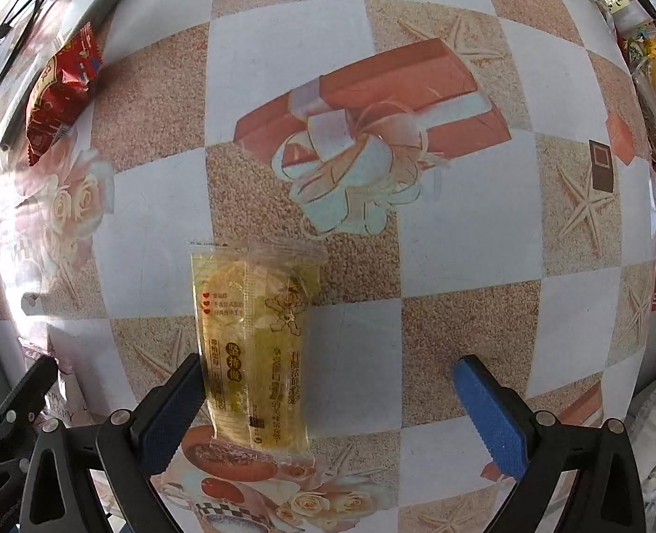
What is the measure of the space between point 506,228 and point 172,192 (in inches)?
5.71

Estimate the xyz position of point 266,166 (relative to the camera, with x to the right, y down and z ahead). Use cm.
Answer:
(-2.4, -3.9, 10.7)

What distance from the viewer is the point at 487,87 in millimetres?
96

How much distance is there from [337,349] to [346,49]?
129 millimetres

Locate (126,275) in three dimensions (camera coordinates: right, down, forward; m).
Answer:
(-0.099, 0.004, 0.118)

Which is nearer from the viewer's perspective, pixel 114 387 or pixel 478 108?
pixel 478 108

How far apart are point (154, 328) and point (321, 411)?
9.1cm

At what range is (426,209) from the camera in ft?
0.355

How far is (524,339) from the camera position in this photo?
0.118 m

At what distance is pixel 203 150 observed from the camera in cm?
10.6

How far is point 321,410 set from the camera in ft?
0.418

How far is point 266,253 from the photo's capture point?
0.113 m

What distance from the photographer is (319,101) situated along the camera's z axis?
101 millimetres

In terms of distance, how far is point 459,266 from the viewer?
0.368 ft

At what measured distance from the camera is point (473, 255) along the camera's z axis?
11.1 centimetres

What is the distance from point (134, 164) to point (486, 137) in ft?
0.519

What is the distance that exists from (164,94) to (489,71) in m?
0.150

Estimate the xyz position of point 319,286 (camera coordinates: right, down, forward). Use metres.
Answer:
(-0.003, 0.008, 0.116)
